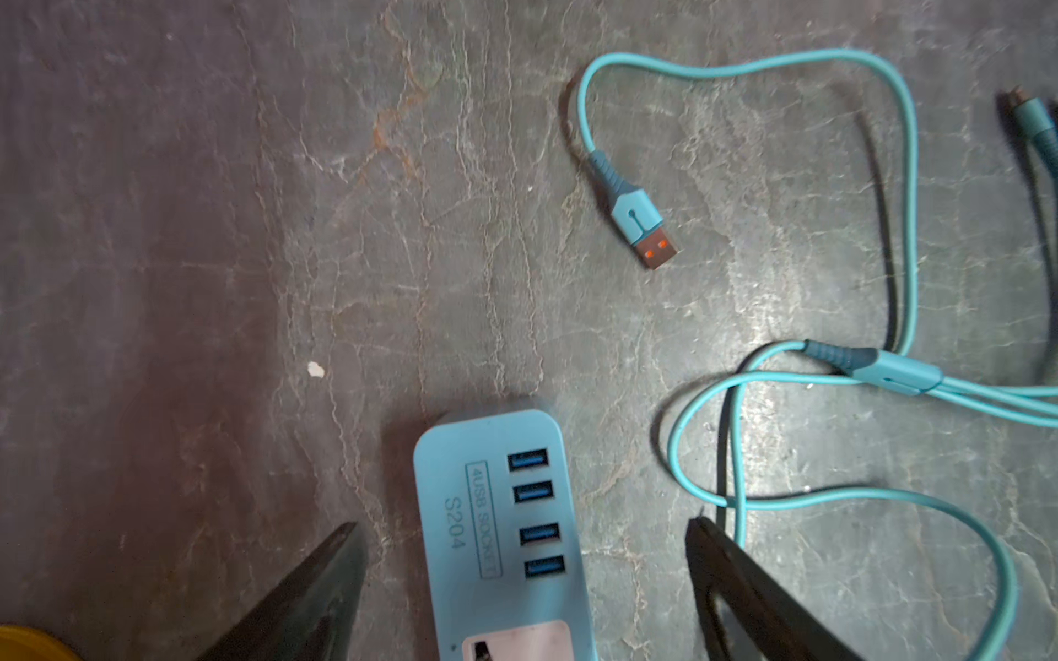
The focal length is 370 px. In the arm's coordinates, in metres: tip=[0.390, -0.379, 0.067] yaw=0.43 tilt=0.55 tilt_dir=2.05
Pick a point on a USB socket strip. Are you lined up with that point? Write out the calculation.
USB socket strip: at (453, 571)
Spot straight below the gripper: (528, 503)
Gap right in the picture ≈ -0.024 m
Gap up in the picture ≈ -0.019 m
Picture right, in the arm's axes = (cos(yaw), sin(yaw)) = (cos(0.43), sin(0.43)) = (0.909, 0.417)
Picture up, in the arm's axes = (-sin(yaw), cos(yaw)) = (-0.417, 0.909)
Move = gap right * picture right + gap up * picture up = -0.024 * (0.909, 0.417) + (-0.019) * (-0.417, 0.909) = (-0.014, -0.027) m
New position = tip + move = (0.390, -0.379) + (-0.014, -0.027) = (0.376, -0.406) m
Distance to move = sqrt((-0.014)^2 + (-0.027)^2) = 0.030 m
Lined up (within 0.02 m)? 0.030 >= 0.02, so no
